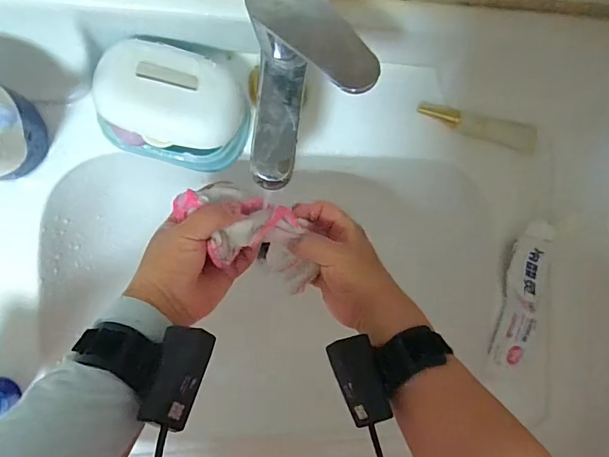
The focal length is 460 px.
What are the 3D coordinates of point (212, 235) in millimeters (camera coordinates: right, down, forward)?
(-79, 8, 403)

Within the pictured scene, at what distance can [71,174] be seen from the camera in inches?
18.76

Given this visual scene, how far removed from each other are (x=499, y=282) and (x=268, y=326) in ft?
0.92

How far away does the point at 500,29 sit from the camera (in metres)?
0.47

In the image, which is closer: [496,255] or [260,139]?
[260,139]

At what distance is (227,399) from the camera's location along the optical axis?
0.56m

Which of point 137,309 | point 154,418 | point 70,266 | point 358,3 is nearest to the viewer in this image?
point 154,418

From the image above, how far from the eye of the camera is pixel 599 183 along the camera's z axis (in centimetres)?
48.9

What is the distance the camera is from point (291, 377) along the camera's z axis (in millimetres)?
560

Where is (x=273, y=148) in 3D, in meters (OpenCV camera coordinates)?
(-0.023, -0.059, 0.362)

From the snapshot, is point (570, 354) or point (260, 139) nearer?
point (260, 139)

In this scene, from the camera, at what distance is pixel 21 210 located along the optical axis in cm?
44.7

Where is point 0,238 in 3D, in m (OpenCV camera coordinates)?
(-0.285, 0.012, 0.445)

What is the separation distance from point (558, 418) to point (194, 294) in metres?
0.42

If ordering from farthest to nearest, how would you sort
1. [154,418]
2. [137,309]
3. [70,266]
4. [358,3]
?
1. [70,266]
2. [358,3]
3. [137,309]
4. [154,418]

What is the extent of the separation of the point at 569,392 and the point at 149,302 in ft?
1.48

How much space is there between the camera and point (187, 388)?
1.039 feet

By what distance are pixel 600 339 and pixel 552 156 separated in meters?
0.21

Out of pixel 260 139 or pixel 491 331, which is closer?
pixel 260 139

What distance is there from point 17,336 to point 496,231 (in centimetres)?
49.9

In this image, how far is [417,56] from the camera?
0.47m

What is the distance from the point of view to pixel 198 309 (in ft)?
1.28

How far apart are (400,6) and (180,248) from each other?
0.949 feet
